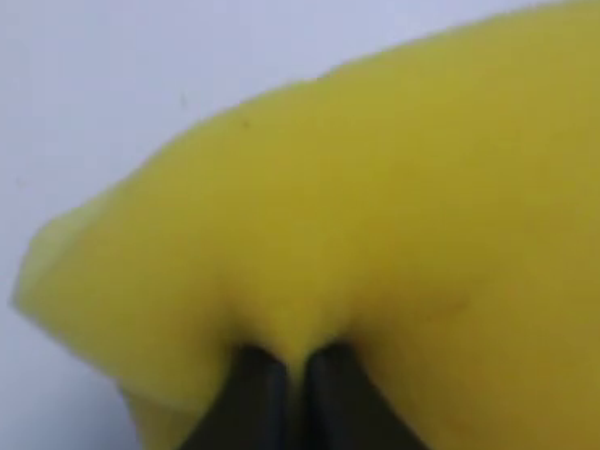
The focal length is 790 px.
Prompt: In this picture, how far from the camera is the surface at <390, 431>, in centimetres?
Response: Approximately 9.6cm.

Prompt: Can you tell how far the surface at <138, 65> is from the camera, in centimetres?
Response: I'd say 25.7cm.

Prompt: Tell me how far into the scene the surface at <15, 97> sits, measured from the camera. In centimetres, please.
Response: Around 27.1cm.

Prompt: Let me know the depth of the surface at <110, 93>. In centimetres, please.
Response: Looks like 25.8cm.

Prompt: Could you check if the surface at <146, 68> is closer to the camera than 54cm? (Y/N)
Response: Y.

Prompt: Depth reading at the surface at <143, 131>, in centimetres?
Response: It's 25.0cm away.

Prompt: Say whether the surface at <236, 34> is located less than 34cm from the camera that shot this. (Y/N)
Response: Y.

